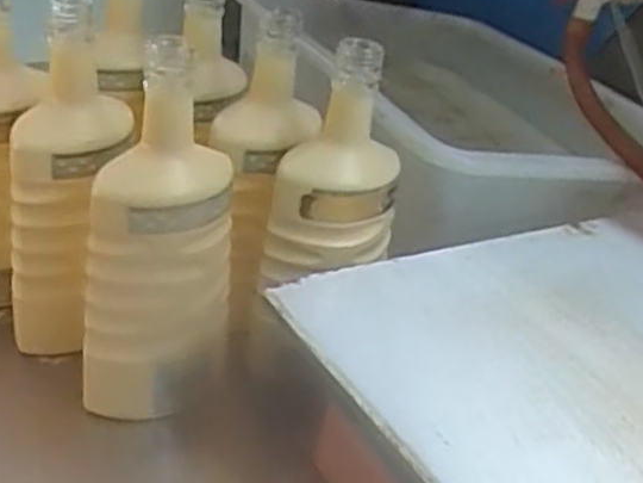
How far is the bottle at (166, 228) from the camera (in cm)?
52.6
